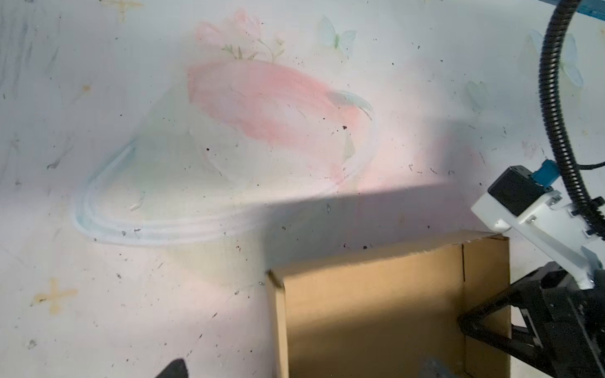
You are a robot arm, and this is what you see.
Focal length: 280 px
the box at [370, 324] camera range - 24.0cm.
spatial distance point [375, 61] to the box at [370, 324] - 25.7cm.
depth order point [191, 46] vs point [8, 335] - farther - Point [191, 46].
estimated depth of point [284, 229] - 24.9cm.
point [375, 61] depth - 31.9cm.
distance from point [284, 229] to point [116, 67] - 18.5cm.
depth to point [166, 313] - 20.7cm.
